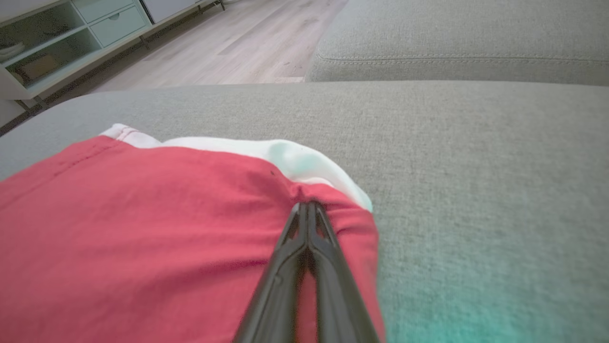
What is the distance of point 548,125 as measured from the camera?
0.128 metres

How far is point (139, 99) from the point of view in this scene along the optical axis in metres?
0.281

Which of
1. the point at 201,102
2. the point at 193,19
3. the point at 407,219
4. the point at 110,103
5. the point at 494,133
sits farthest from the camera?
the point at 193,19

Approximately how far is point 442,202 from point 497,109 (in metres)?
0.096

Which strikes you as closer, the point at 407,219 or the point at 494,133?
the point at 407,219

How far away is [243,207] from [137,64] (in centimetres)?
217.0

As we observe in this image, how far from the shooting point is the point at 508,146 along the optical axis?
0.391 feet

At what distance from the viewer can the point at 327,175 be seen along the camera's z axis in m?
0.106

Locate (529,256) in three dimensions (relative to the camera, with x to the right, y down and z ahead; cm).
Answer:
(8.0, 2.4, 8.1)

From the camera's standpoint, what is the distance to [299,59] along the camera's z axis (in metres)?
1.177

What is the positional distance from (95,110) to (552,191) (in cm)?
42.3

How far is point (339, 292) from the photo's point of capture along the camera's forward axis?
61 millimetres

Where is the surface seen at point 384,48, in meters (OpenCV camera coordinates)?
(0.109, -0.197, 0.322)

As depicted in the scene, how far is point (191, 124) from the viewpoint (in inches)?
7.78

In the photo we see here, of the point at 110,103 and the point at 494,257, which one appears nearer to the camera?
the point at 494,257

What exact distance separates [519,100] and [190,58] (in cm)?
183.1

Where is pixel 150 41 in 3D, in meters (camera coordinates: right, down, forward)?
(-1.383, -1.331, 2.035)

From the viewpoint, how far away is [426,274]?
84mm

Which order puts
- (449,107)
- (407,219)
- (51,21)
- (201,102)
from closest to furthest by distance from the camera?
(407,219)
(449,107)
(201,102)
(51,21)

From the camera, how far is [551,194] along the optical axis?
0.314ft

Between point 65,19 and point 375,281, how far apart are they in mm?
2231

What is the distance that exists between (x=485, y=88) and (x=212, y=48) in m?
1.814

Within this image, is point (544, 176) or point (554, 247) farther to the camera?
point (544, 176)
